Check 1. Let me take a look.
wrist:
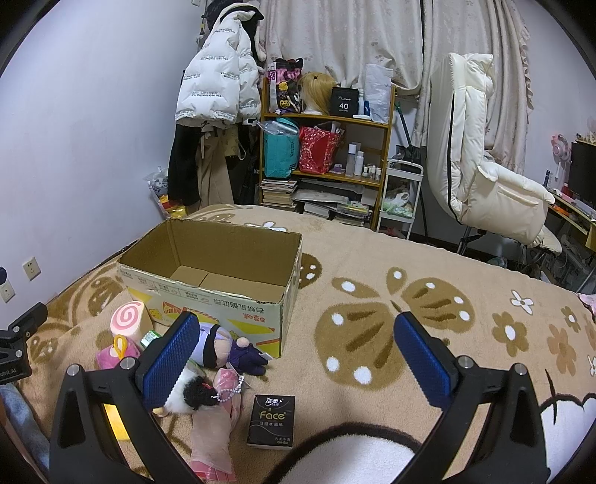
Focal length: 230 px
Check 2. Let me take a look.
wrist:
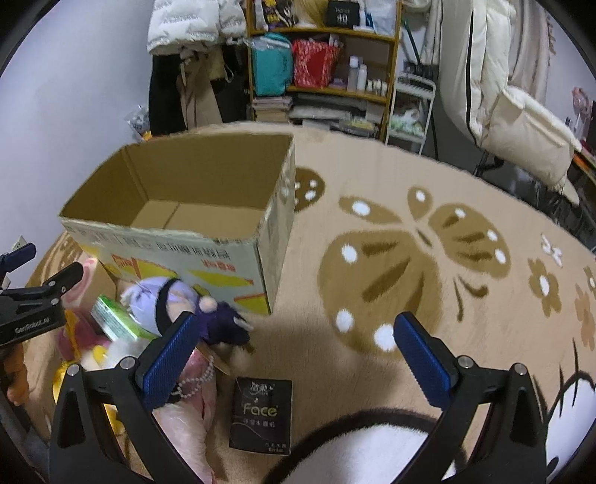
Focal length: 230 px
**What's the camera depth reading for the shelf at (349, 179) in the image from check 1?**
about 46.2 inches

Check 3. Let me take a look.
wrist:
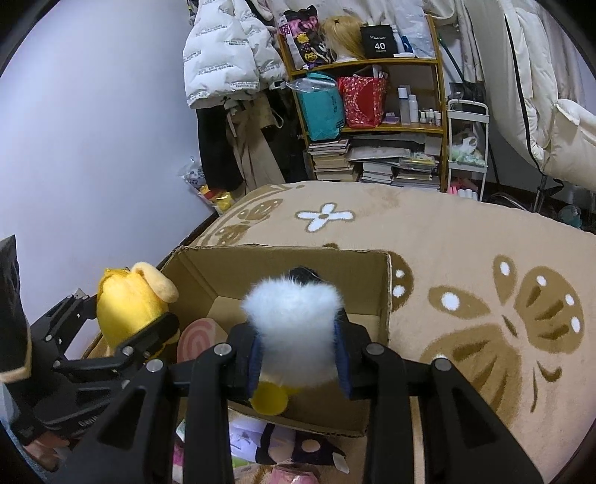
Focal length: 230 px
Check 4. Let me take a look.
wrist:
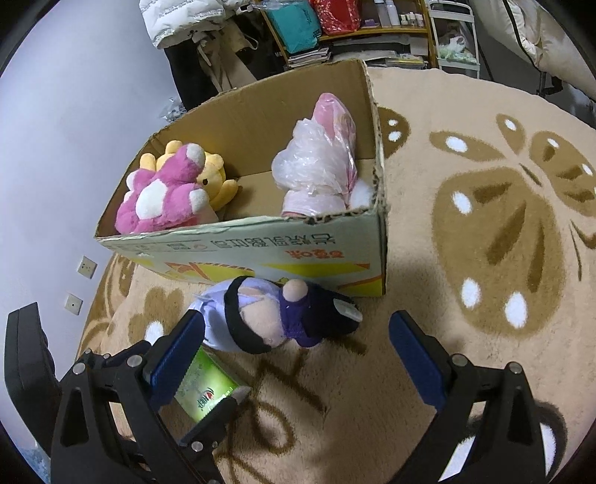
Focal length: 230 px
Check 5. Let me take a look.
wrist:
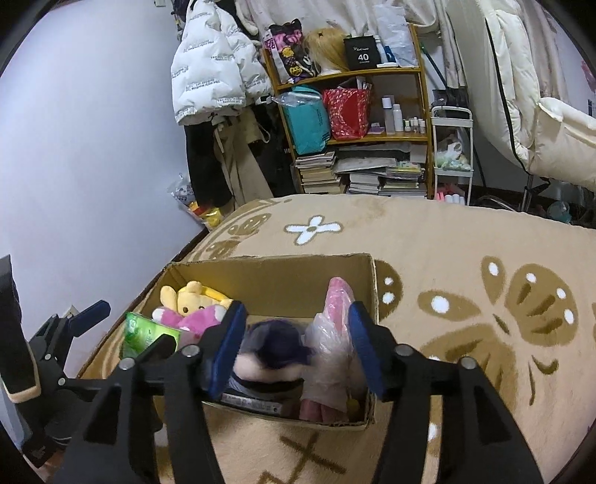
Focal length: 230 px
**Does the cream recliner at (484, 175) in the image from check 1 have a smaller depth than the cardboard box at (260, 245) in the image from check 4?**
no

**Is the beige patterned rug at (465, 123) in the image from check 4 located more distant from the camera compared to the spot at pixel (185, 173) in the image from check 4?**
yes

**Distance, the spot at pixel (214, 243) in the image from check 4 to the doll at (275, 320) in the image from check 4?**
about 2.1 inches

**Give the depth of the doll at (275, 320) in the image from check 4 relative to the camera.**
about 4.8 inches

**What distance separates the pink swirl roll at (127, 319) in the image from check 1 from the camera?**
about 9.2 inches

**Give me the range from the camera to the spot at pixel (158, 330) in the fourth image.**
about 8.4 inches

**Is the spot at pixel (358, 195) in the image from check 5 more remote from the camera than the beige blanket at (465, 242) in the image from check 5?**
yes

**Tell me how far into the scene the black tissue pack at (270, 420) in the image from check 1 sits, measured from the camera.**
about 7.4 inches

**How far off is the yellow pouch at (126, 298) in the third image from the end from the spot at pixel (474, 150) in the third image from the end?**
about 46.4 inches

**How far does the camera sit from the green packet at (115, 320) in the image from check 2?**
about 5.7 inches

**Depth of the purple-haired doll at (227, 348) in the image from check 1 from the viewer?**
about 9.2 inches

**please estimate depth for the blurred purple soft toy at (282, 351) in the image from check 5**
about 5.7 inches

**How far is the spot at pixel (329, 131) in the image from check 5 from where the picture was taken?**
about 39.0 inches

